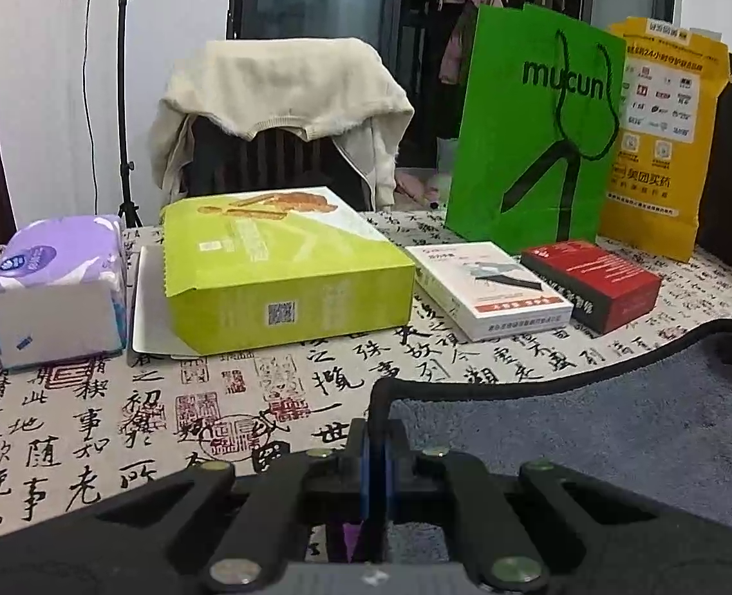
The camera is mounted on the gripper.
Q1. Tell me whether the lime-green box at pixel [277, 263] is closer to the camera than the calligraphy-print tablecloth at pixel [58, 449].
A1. No

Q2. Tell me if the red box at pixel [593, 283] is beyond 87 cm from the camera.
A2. No

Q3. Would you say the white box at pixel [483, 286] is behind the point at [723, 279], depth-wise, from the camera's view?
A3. No

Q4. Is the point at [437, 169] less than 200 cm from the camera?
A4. No

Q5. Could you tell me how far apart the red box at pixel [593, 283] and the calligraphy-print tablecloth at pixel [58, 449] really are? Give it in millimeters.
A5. That's roughly 407 mm.

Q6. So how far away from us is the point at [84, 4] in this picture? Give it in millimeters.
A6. The point at [84, 4] sits about 1123 mm away.

